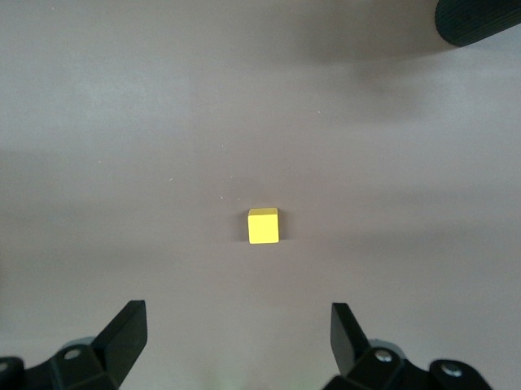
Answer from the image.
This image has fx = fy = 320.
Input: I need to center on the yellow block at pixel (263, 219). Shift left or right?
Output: right
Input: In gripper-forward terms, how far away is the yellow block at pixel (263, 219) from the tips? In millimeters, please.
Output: 357 millimeters
